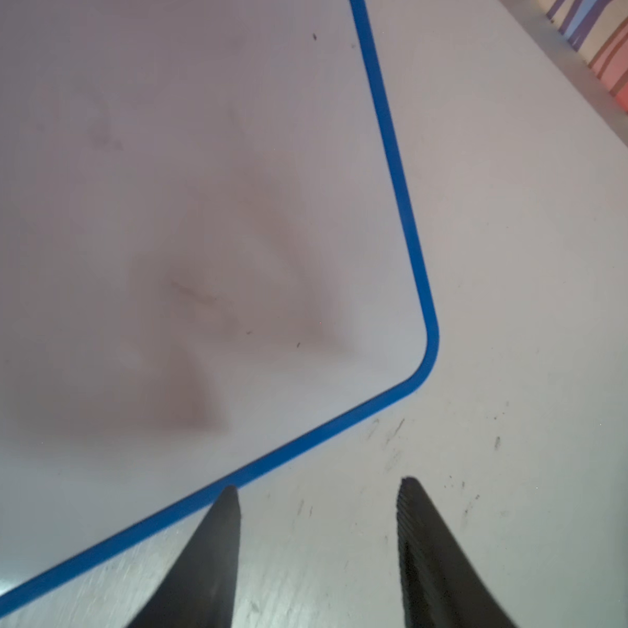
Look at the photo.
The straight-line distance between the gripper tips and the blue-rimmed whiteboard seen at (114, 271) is 8.2 centimeters.
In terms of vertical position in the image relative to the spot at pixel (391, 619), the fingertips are further up.
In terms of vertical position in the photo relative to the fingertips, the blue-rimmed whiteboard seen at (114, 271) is further up.
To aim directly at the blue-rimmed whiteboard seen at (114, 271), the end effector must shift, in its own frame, up.
